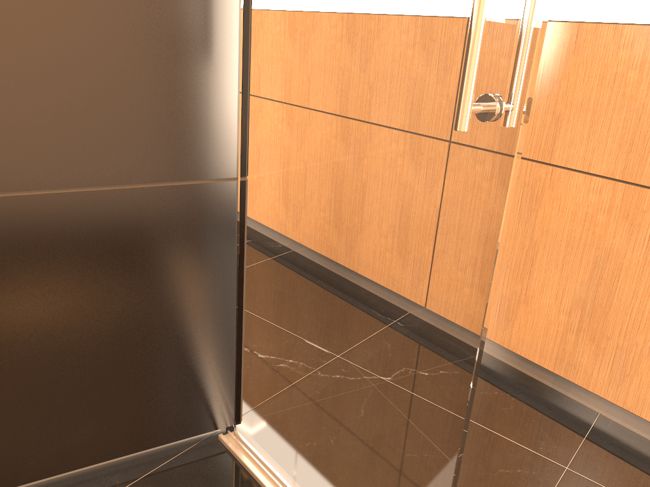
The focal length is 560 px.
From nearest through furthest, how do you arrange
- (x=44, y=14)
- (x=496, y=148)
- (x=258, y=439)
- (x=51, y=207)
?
1. (x=496, y=148)
2. (x=44, y=14)
3. (x=51, y=207)
4. (x=258, y=439)

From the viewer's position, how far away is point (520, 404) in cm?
228

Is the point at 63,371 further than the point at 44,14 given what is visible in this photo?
Yes

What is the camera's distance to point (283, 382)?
5.39ft

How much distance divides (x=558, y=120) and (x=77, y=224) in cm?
171

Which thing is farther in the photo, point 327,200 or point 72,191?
point 72,191

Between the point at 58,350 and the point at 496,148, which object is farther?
the point at 58,350

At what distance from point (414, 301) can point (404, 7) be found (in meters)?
0.58

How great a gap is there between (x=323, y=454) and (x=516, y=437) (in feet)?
2.96

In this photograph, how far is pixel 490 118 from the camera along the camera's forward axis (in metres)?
0.96

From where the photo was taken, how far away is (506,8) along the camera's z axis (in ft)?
2.98

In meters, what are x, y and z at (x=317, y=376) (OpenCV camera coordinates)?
(-0.02, 0.36, 1.50)

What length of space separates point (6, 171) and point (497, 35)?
3.73 feet

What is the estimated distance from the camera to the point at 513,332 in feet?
8.00

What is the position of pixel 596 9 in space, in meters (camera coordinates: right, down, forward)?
(0.94, -0.81, 1.95)

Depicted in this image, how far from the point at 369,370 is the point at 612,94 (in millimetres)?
1363

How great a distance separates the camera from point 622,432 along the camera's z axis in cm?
216

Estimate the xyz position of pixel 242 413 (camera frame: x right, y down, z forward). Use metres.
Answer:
(-0.28, 0.57, 1.88)

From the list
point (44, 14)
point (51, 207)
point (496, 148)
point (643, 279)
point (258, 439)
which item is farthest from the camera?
point (643, 279)

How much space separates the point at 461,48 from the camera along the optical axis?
983mm

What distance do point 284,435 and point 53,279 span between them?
0.79m

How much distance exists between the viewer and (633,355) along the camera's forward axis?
6.76 ft

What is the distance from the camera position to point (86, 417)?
5.47ft
